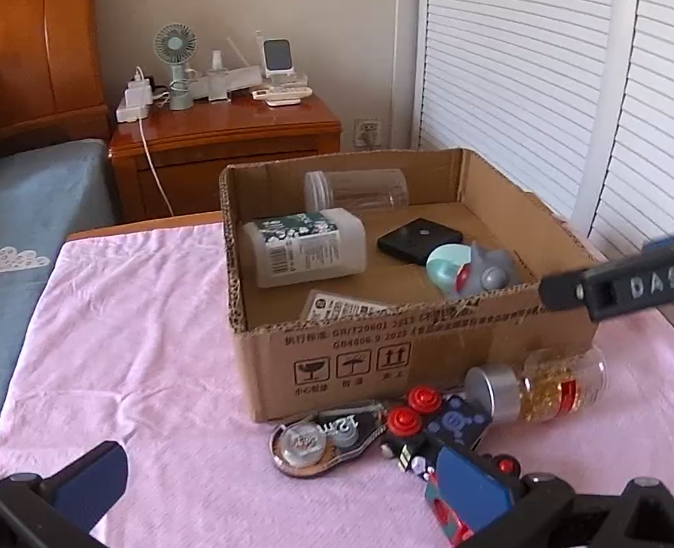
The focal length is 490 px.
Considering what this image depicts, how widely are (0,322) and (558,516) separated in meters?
0.60

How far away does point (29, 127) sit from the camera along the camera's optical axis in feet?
3.06

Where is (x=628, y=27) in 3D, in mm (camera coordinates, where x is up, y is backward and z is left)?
(358, -542, -421)

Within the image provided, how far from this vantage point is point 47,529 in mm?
63

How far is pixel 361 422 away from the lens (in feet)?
0.92

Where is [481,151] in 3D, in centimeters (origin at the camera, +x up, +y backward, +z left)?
(29.1, -109.7, -34.0)

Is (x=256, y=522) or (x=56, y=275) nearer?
(x=256, y=522)

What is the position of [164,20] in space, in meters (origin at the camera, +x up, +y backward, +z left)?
(0.665, -1.083, 0.416)

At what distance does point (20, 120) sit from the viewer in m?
0.93

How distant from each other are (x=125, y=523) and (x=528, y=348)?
0.27 meters

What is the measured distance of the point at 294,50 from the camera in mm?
1239

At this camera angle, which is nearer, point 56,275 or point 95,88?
point 56,275

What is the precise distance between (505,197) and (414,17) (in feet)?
3.44

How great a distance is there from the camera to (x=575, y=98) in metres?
0.74

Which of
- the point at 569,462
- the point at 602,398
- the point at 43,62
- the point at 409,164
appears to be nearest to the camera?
the point at 569,462

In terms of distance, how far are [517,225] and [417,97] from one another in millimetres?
1063

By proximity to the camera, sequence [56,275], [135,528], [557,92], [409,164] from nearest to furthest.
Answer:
[135,528] → [56,275] → [409,164] → [557,92]

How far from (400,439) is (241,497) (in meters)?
0.09

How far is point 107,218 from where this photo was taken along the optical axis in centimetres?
89.1

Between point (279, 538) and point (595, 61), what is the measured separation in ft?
2.60

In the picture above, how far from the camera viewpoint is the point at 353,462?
27.0cm

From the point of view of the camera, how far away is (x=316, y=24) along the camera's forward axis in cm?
121.6

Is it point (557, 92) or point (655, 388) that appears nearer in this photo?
point (655, 388)
